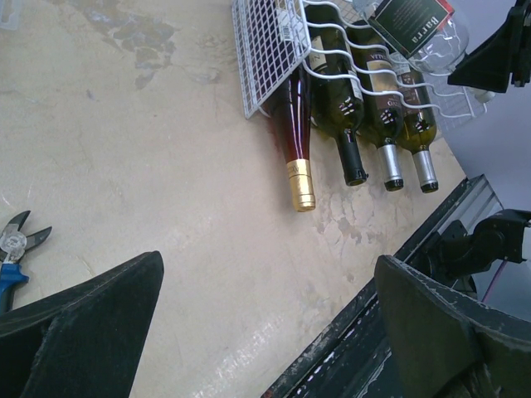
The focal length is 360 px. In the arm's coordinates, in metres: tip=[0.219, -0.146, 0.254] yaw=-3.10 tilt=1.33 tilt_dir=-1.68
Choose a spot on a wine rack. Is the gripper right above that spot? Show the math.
Wine rack: at (270, 22)
Where the gripper would land: (140, 321)
Offset right in the picture: about 0.075 m
Offset up in the picture: about 0.352 m
Picture right, in the arm's axes = (cos(yaw), sin(yaw)) = (cos(-3.10), sin(-3.10)) = (-0.999, -0.042)
Picture up, in the arm's axes = (-sin(yaw), cos(yaw)) = (0.042, -0.999)
Move = offset right * picture right + offset up * picture up = 0.075 * (-0.999, -0.042) + 0.352 * (0.042, -0.999) = (-0.060, -0.355) m
Target = tip + move = (0.219, -0.146) + (-0.060, -0.355) = (0.159, -0.501) m
Length of the move = sqrt((-0.060)^2 + (-0.355)^2) = 0.360 m
Lined up (within 0.02 m)? 0.360 >= 0.02, so no
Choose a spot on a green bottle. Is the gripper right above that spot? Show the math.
Green bottle: at (338, 104)
Where the gripper would land: (140, 321)
Offset right in the picture: about 0.204 m
Offset up in the picture: about 0.300 m
Picture right, in the arm's axes = (cos(yaw), sin(yaw)) = (cos(-3.10), sin(-3.10)) = (-0.999, -0.042)
Picture up, in the arm's axes = (-sin(yaw), cos(yaw)) = (0.042, -0.999)
Move = offset right * picture right + offset up * picture up = 0.204 * (-0.999, -0.042) + 0.300 * (0.042, -0.999) = (-0.191, -0.308) m
Target = tip + move = (0.219, -0.146) + (-0.191, -0.308) = (0.028, -0.454) m
Length of the move = sqrt((-0.191)^2 + (-0.308)^2) = 0.362 m
Lined up (within 0.02 m)? 0.362 >= 0.02, so no
